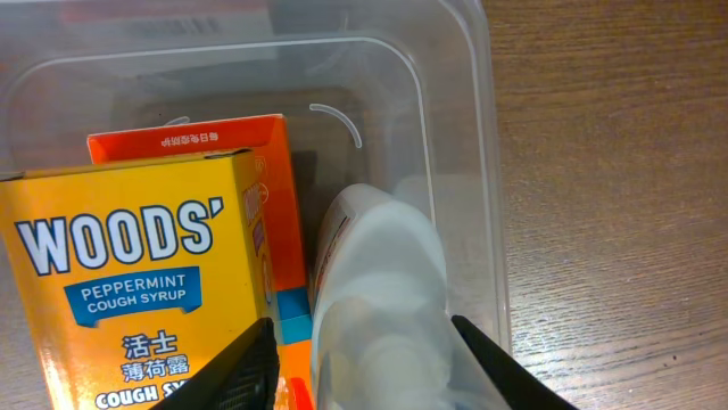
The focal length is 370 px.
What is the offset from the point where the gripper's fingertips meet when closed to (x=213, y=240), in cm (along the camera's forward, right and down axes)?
(0.0, -3.8, -2.5)

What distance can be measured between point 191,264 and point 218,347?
2.4 centimetres

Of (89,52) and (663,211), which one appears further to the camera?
(663,211)

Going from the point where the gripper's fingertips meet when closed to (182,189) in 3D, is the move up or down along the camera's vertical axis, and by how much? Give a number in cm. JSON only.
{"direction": "up", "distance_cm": 3.8}

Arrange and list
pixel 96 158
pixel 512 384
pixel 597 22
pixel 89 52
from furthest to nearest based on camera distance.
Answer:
pixel 597 22 → pixel 89 52 → pixel 96 158 → pixel 512 384

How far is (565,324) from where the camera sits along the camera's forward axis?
22.1cm

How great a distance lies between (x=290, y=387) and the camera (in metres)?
0.148

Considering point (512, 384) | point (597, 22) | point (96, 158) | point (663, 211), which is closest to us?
point (512, 384)

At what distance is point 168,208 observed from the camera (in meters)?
0.092

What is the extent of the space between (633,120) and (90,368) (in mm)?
271

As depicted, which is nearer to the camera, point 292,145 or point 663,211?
point 292,145

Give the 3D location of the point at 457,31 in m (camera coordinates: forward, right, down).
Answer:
(0.189, 0.047, -0.090)

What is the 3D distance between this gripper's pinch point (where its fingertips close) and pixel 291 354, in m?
0.064

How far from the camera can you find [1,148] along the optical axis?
0.161 metres

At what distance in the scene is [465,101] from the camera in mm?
194

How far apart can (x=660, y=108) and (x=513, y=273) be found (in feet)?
0.427

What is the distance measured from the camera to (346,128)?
0.185 metres

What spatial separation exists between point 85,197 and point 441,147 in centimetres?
15.4

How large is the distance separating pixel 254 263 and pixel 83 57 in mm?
139

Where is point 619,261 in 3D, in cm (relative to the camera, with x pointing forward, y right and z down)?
(22.3, 15.4, 3.4)

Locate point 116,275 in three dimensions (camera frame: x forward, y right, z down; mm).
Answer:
(91, -62, 17)

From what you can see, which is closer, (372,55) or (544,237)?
(372,55)

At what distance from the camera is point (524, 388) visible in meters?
0.063

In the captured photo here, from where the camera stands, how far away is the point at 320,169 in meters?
0.185

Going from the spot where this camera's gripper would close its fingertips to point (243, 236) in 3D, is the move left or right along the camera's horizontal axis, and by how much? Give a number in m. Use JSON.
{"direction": "left", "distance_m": 0.031}

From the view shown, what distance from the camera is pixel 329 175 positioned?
186mm
